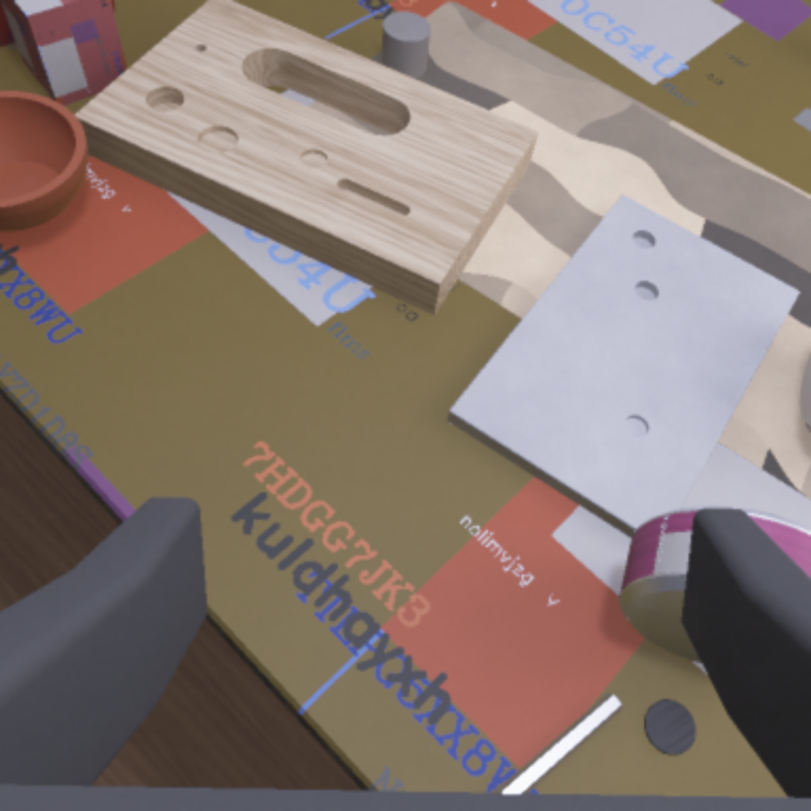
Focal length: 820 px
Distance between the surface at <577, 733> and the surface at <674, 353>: 19.6 cm
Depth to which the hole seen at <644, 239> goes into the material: 0.6 cm
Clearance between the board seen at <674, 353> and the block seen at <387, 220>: 4.0 cm
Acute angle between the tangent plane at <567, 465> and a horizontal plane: 0 deg
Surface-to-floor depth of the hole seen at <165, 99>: 1.1 cm
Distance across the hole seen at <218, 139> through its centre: 2.1 cm
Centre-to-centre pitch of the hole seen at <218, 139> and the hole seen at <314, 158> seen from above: 5.2 cm
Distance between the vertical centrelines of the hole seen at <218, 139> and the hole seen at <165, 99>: 4.2 cm
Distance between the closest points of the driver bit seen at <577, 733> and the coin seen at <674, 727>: 1.1 cm
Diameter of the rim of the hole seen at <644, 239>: 1.4 cm
